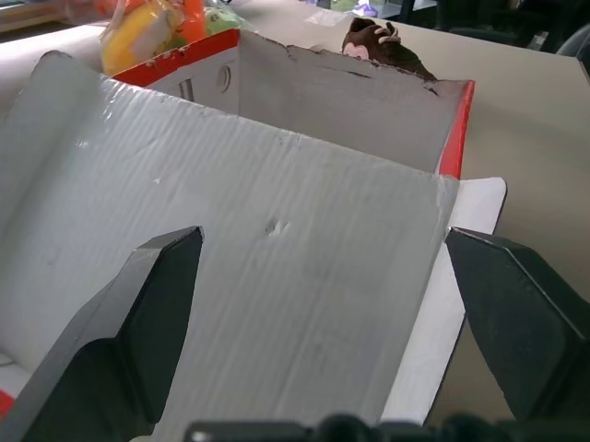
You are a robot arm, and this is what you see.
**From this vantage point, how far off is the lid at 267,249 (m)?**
0.137 m

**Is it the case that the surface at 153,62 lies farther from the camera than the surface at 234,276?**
yes

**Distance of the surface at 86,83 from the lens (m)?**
0.167 m

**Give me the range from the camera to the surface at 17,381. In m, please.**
0.131 m

